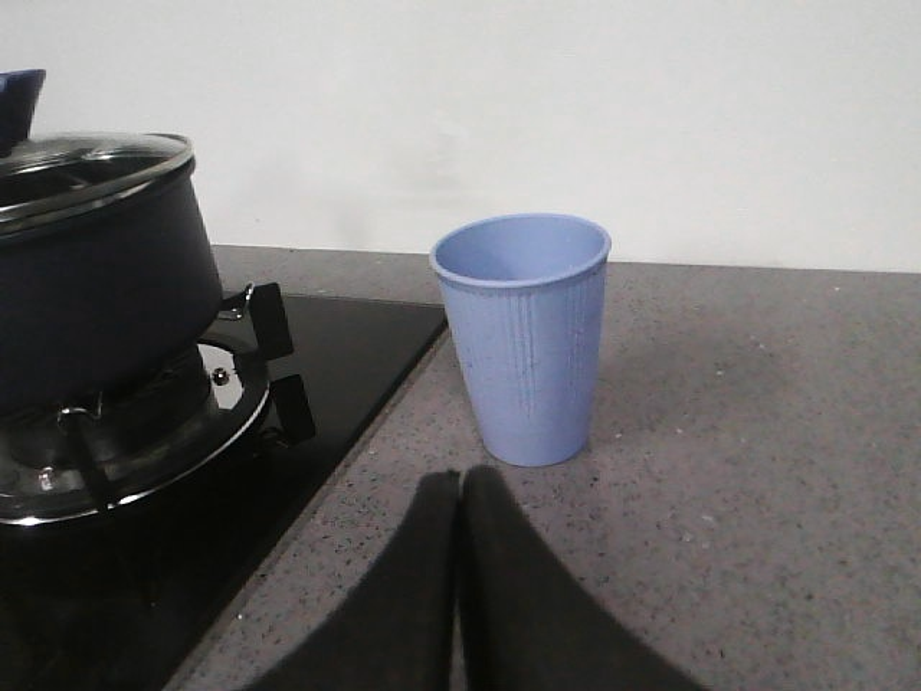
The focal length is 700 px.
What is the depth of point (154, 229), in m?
0.33
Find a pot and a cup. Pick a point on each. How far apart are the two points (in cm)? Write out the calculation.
Pot: at (94, 281), depth ≈ 31.2 cm
Cup: at (525, 339), depth ≈ 29.5 cm
Difference across the image ≈ 19.0 cm
Depth difference = 31.2 - 29.5 = 1.7 cm
Total distance = √(difference across the image² + depth difference²) = √(19.0² + 1.7²) = 19.1 cm
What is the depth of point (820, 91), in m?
0.47
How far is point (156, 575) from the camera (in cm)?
30.7
